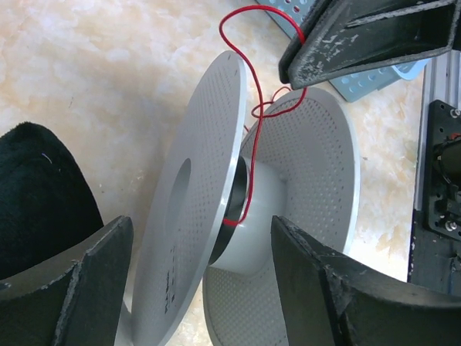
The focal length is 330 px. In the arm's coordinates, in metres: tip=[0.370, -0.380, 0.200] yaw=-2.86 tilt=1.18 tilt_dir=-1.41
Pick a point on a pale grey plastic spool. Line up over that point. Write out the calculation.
Pale grey plastic spool: pixel (308, 144)
Spot straight below the gripper: (201, 225)
Error right in the picture ≈ 0.074 m
Error up in the picture ≈ 0.057 m
Picture right, in the arm's axes = (cos(yaw), sin(yaw)) = (cos(-2.86), sin(-2.86)) = (-0.961, -0.278)
Picture up, in the arm's axes = (-sin(yaw), cos(yaw)) = (0.278, -0.961)
Move = error right · picture right + error up · picture up = 0.074 · (-0.961, -0.278) + 0.057 · (0.278, -0.961) = (-0.055, -0.075) m
Target = tip + move = (0.370, -0.380) + (-0.055, -0.075) = (0.315, -0.455) m
Distance to move = √((-0.055)² + (-0.075)²) = 0.093 m
Lined up to begin with (within 0.02 m)? 0.093 ≥ 0.02, so no
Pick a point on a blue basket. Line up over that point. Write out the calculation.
Blue basket: pixel (354, 86)
Spot straight below the gripper: (201, 225)
Error right in the picture ≈ 0.242 m
Error up in the picture ≈ 0.209 m
Picture right, in the arm's axes = (cos(yaw), sin(yaw)) = (cos(-2.86), sin(-2.86)) = (-0.961, -0.278)
Picture up, in the arm's axes = (-sin(yaw), cos(yaw)) = (0.278, -0.961)
Move = error right · picture right + error up · picture up = 0.242 · (-0.961, -0.278) + 0.209 · (0.278, -0.961) = (-0.174, -0.268) m
Target = tip + move = (0.370, -0.380) + (-0.174, -0.268) = (0.196, -0.648) m
Distance to move = √((-0.174)² + (-0.268)²) = 0.320 m
Lined up to begin with (within 0.02 m)? 0.320 ≥ 0.02, so no
